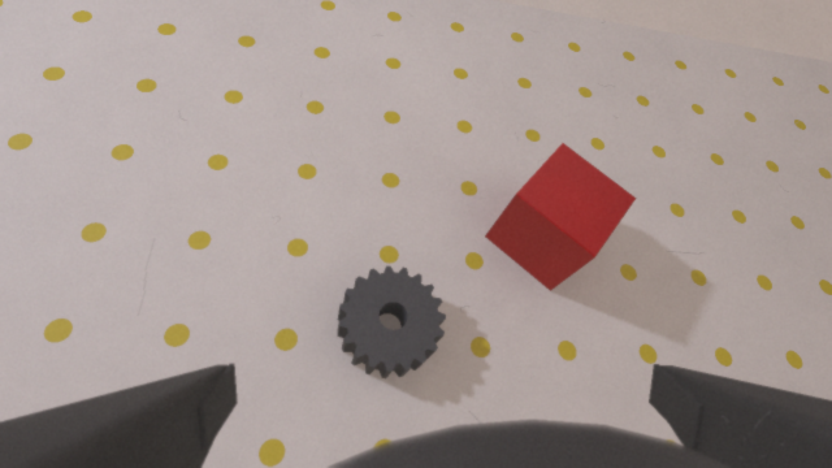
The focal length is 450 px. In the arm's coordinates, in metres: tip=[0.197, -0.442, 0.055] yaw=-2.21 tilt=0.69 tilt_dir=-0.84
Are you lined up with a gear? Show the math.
Gear: pixel (397, 303)
Where the gripper would land if it went straight down: (399, 412)
Offset right in the picture ≈ -0.003 m
Offset up in the picture ≈ 0.036 m
Picture right, in the arm's axes = (cos(yaw), sin(yaw)) = (cos(-2.21), sin(-2.21)) = (-0.597, -0.803)
Picture up, in the arm's axes = (-sin(yaw), cos(yaw)) = (0.803, -0.597)
Move = offset right · picture right + offset up · picture up = -0.003 · (-0.597, -0.803) + 0.036 · (0.803, -0.597) = (0.031, -0.019) m
Target = tip + move = (0.197, -0.442) + (0.031, -0.019) = (0.228, -0.461) m
Distance to move = √(0.031² + (-0.019)²) = 0.036 m
Lined up (within 0.02 m)? 0.036 ≥ 0.02, so no
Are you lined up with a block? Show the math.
Block: pixel (560, 217)
Where the gripper would land if it went straight down: (399, 412)
Offset right in the picture ≈ 0.055 m
Offset up in the picture ≈ 0.066 m
Picture right, in the arm's axes = (cos(yaw), sin(yaw)) = (cos(-2.21), sin(-2.21)) = (-0.597, -0.803)
Picture up, in the arm's axes = (-sin(yaw), cos(yaw)) = (0.803, -0.597)
Move = offset right · picture right + offset up · picture up = 0.055 · (-0.597, -0.803) + 0.066 · (0.803, -0.597) = (0.020, -0.084) m
Target = tip + move = (0.197, -0.442) + (0.020, -0.084) = (0.217, -0.526) m
Distance to move = √(0.020² + (-0.084)²) = 0.086 m
Lined up (within 0.02 m)? 0.086 ≥ 0.02, so no
